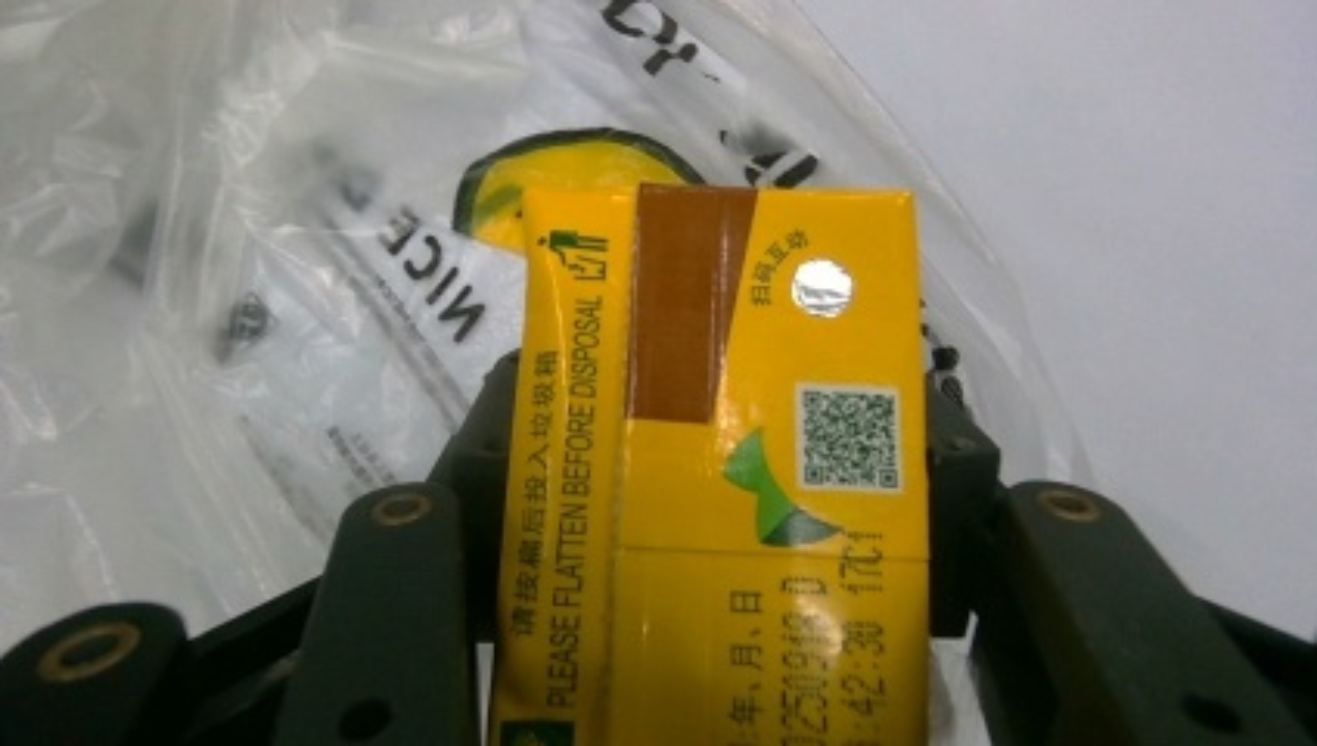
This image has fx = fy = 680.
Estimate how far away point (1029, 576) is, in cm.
6.5
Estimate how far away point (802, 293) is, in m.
0.08
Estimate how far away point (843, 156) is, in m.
0.21
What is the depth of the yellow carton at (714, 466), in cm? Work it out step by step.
Physical size ≈ 4.4 cm
Edges: (514, 466), (920, 466)
Size in pixels = 920 − 514 = 406 px
Distance = focal length × physical size / size in pixels = 680 × 4.4 / 406 = 7.4 cm
